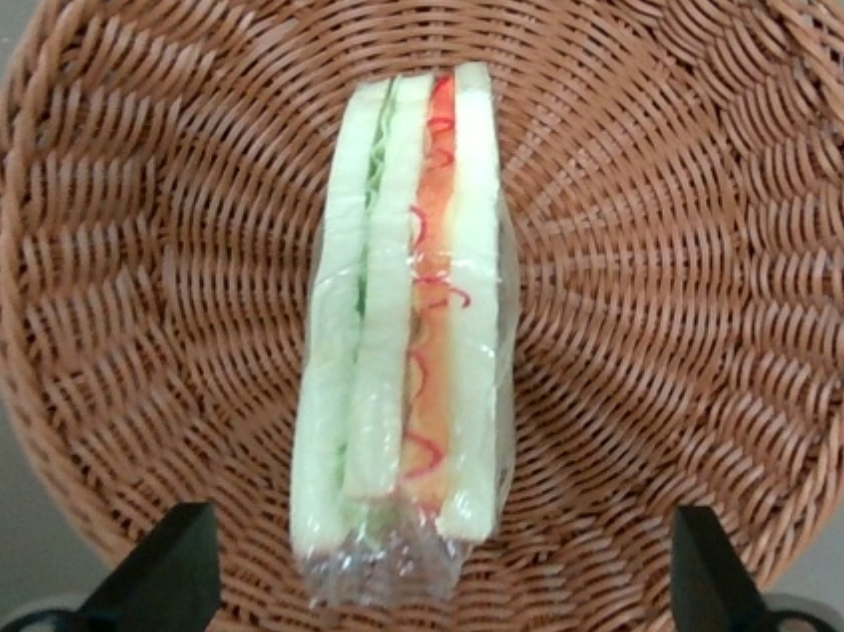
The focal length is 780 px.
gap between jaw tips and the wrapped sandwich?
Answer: Measured from the fingertips, the wrapped sandwich is 5.0 cm away.
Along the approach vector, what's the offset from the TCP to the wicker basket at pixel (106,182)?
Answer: Counting only the direction the gripper points, the wicker basket is ahead of the jaw tips by 11.3 cm.
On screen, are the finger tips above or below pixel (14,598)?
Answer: In the image, the finger tips are above pixel (14,598).
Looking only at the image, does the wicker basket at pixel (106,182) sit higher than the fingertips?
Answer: Yes.
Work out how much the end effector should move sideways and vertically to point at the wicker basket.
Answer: Before approaching the wicker basket, the arm must first move 12.5 cm left and 6.5 cm up.
